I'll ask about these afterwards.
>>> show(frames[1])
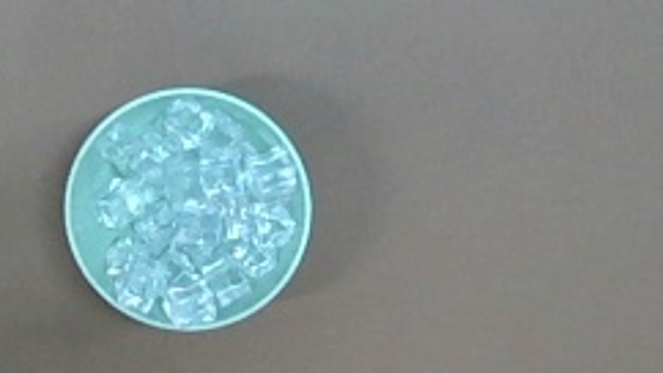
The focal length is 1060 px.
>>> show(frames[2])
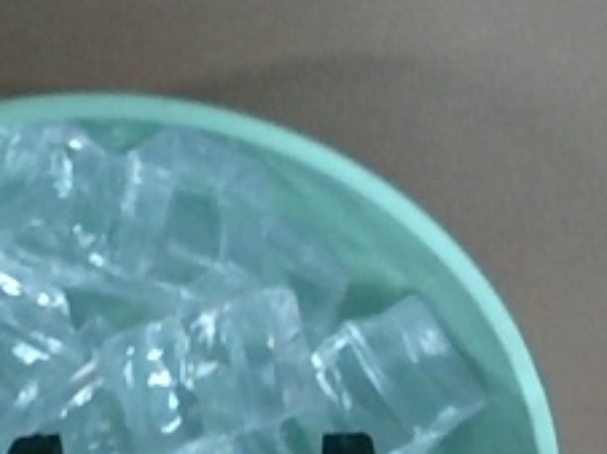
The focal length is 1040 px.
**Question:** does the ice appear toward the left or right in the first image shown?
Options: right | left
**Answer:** left

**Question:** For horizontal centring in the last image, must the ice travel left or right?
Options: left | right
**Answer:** left

